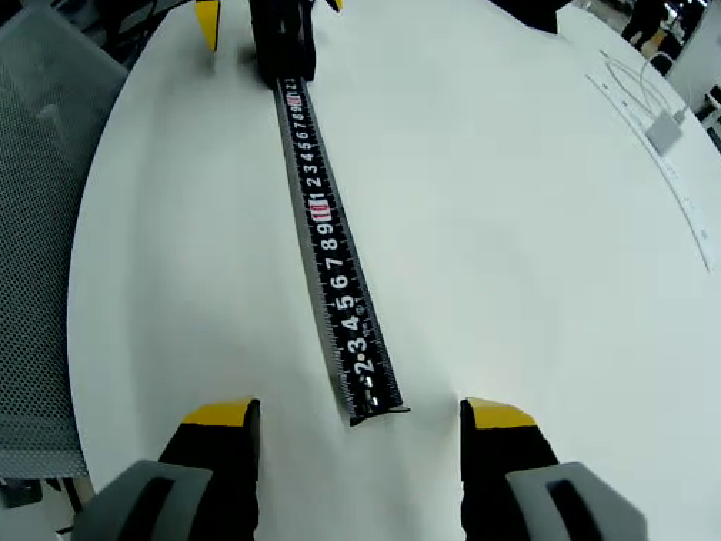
the surface at [381, 239] camera range - 16.0 centimeters
dist the surface at [479, 124] to the surface at [558, 56] - 26.9 centimeters
the surface at [510, 320] camera depth - 14.7 centimeters
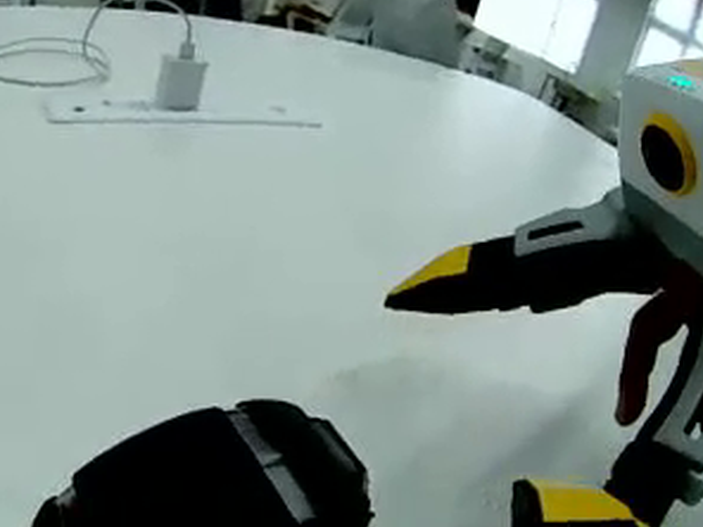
the surface at [454, 326] camera range - 33.2 centimeters
dist the surface at [193, 134] to the surface at [561, 145] - 104.9 centimeters
the surface at [561, 145] camera depth - 120.1 centimeters
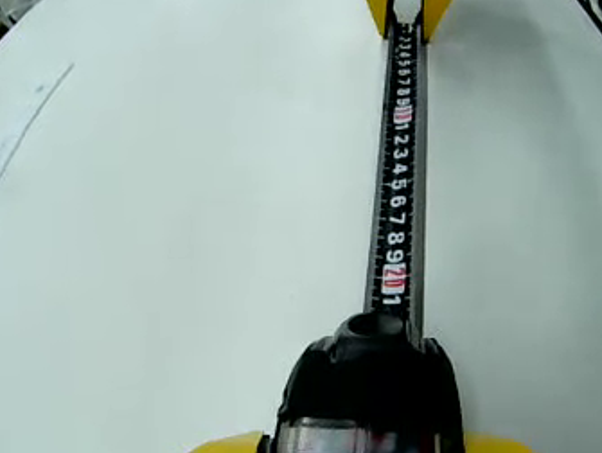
the surface at [212, 373] camera range - 16.4 centimeters
dist the surface at [74, 355] to the surface at [523, 157] - 28.2 centimeters
the surface at [180, 31] camera depth - 34.3 centimeters
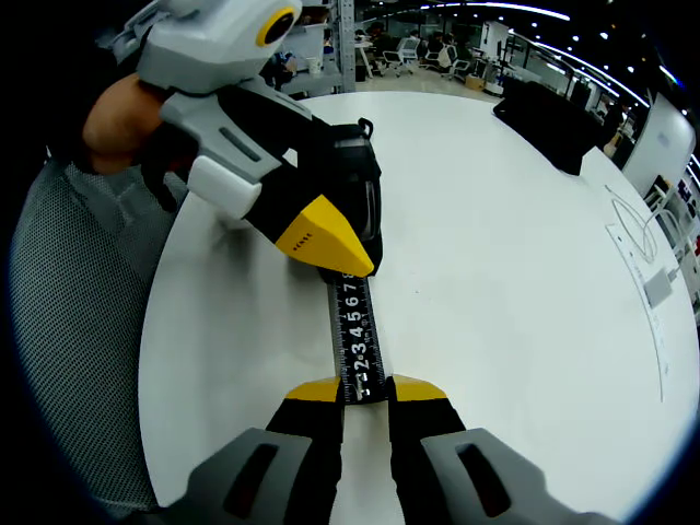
the surface at [165, 225] camera range - 21.2 centimeters
dist the surface at [370, 318] to the surface at [345, 366] - 3.3 centimeters
the surface at [349, 91] camera depth - 73.3 centimeters
